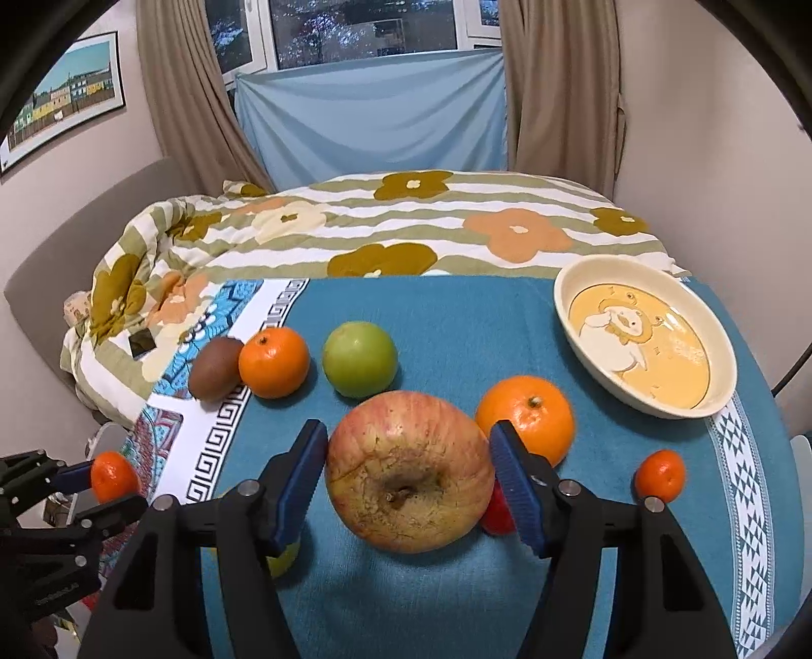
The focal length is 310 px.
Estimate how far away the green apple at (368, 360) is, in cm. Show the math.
True size ~ 5.1 cm
Opposite edges: (322, 360), (397, 360)
Size in the image = 397 - 322 = 75 px
Depth = focal length * true size / size in the image = 310 * 5.1 / 75 = 21.1 cm
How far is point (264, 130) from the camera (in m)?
1.160
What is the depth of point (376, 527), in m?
0.099
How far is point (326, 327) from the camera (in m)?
0.280
